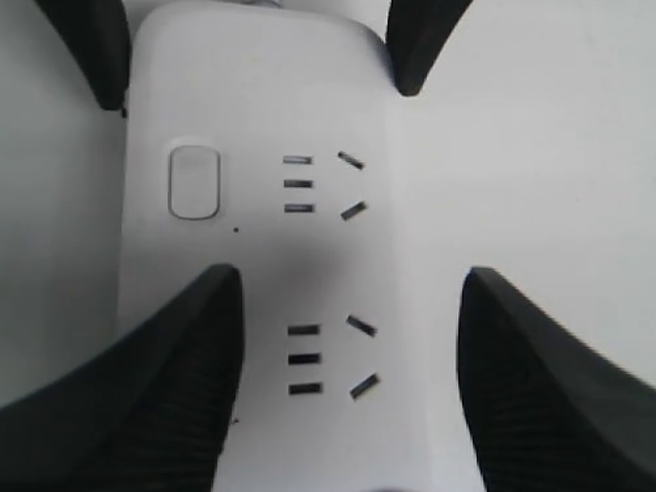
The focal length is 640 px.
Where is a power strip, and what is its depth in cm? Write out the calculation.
Position in the image: (259, 106)
Endpoints: (121, 265), (394, 242)
Size in the image = √((394 − 121)² + (265 − 242)²) = 274 px
Physical size ≈ 6.7 cm
Distance = focal length × physical size ÷ size in the image = 640 × 6.7 ÷ 274 = 15.6 cm
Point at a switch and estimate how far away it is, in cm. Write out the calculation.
Position in the image: (195, 165)
Endpoints: (194, 145), (194, 220)
Size in the image = 220 − 145 = 75 px
Physical size ≈ 1.8 cm
Distance = focal length × physical size ÷ size in the image = 640 × 1.8 ÷ 75 = 15.4 cm
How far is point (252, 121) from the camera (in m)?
0.165
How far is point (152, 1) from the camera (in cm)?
20.0
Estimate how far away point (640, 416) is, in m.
0.069
